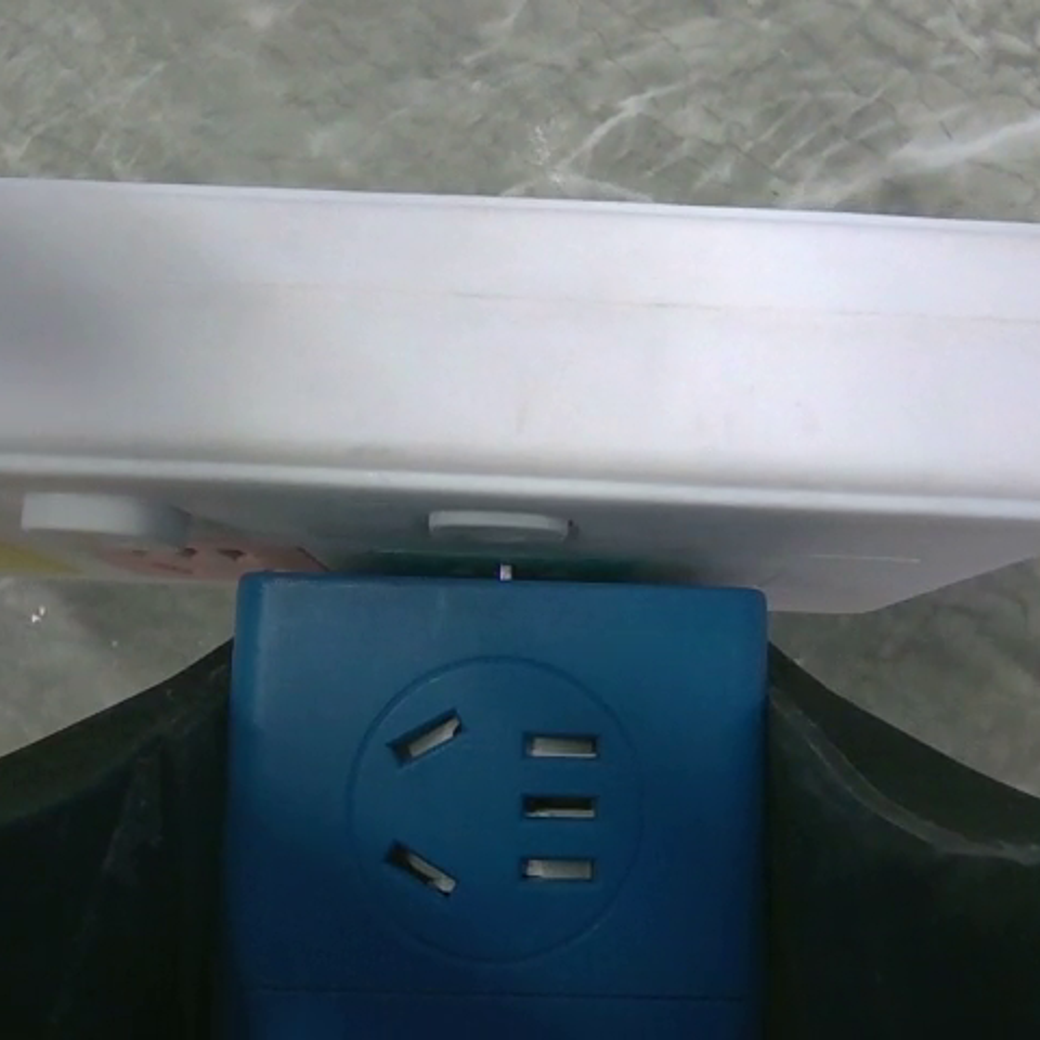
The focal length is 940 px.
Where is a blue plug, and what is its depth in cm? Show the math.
Pixel: (490, 802)
Edges: (230, 807), (761, 812)
Size in pixels = √((761 - 230)² + (812 - 807)²) = 531 px
Physical size ≈ 5.5 cm
Distance from the camera = focal length · physical size / size in pixels = 940 · 5.5 / 531 = 9.7 cm
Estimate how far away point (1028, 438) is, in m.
0.086
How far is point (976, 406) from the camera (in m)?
0.086
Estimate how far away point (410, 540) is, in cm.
10.4
